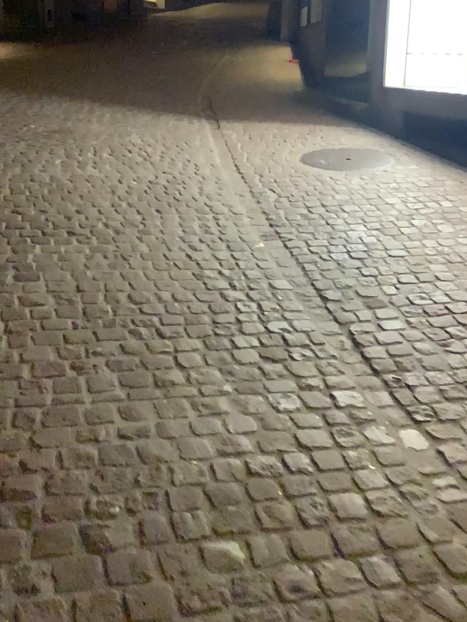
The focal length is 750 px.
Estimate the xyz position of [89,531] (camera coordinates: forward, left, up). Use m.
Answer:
(1.80, 0.33, -0.51)

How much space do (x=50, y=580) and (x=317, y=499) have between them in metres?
0.69

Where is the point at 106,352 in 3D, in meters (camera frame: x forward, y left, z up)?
(2.60, 0.43, -0.14)

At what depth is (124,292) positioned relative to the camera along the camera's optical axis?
304 cm

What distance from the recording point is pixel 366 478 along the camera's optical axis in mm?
2075

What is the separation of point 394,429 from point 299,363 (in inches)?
18.7

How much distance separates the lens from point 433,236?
385 cm

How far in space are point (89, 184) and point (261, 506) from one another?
2862mm

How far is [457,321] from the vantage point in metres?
2.99

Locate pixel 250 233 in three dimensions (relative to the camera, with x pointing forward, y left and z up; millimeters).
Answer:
(3853, -89, 403)

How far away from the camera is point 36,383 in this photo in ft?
7.77

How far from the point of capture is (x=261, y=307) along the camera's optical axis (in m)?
3.05

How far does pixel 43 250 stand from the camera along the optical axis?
11.0 ft

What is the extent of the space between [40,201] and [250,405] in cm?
212

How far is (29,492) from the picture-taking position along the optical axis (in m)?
1.91

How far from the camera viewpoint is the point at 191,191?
4444 mm

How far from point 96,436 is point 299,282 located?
1421 millimetres
